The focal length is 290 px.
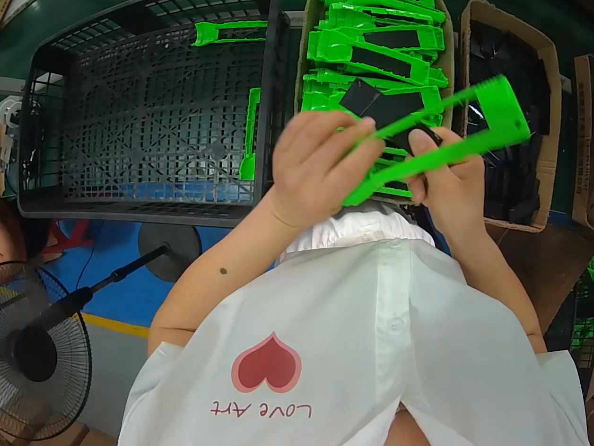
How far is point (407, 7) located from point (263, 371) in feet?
1.743

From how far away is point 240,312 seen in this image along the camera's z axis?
232 millimetres

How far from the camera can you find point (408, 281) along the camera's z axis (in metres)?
0.210

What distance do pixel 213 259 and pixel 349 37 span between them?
1.130 ft

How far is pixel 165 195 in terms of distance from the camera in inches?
21.09

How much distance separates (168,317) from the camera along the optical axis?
0.287 meters

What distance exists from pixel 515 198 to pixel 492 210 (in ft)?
0.177

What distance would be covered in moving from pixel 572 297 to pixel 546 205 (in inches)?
12.42

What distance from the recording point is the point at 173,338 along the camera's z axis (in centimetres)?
26.6

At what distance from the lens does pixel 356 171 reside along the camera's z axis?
20.1 cm

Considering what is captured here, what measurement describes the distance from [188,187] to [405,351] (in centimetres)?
48.0

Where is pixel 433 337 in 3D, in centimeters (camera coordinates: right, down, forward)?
(10.1, 8.2, 18.6)

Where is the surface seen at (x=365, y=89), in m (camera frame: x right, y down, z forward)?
(0.057, -0.115, 0.228)

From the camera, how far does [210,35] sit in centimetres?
46.8

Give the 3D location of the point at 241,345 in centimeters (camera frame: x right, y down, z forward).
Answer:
(-4.2, 9.1, 20.5)

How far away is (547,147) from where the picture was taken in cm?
40.6

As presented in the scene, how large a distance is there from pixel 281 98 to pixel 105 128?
40.4 centimetres

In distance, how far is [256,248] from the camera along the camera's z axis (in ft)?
0.923
